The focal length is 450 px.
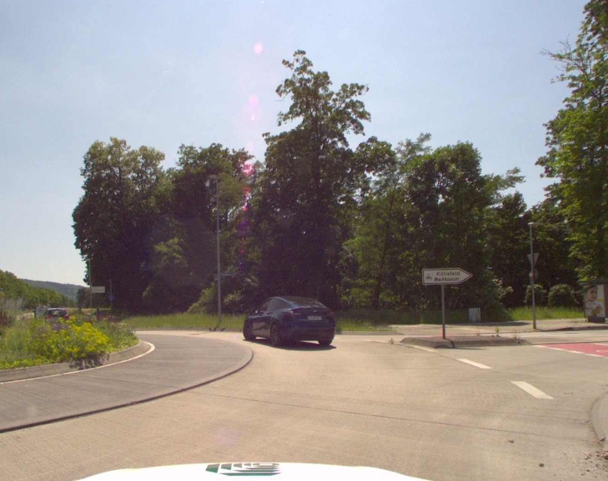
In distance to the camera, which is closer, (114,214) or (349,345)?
(349,345)

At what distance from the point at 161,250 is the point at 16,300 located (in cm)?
3332

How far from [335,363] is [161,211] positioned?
4723 cm

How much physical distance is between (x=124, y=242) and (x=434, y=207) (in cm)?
3672

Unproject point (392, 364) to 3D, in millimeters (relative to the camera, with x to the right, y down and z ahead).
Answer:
(1900, 2746, 10196)

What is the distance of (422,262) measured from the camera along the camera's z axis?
34.1 meters

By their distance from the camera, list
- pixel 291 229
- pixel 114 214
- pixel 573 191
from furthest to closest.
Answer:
pixel 114 214 > pixel 573 191 > pixel 291 229

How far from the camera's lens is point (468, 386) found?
315 inches

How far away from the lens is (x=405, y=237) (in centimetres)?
3365

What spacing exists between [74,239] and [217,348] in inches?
1860

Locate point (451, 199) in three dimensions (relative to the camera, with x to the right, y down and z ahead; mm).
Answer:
(9865, -2625, 33694)

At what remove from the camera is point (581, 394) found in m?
7.52

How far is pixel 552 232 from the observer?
5306 cm

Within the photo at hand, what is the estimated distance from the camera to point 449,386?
803 cm

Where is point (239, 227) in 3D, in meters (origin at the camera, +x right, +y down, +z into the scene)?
(-6.25, -1.16, 42.02)

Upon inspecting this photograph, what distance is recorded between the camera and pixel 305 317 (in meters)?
13.4

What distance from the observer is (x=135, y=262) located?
2083 inches

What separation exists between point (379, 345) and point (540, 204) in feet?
154

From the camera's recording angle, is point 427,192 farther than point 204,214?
No

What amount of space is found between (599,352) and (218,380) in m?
10.9

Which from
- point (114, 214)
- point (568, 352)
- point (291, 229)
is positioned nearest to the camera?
point (568, 352)

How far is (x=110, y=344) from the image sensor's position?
958 cm

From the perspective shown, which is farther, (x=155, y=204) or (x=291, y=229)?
(x=155, y=204)
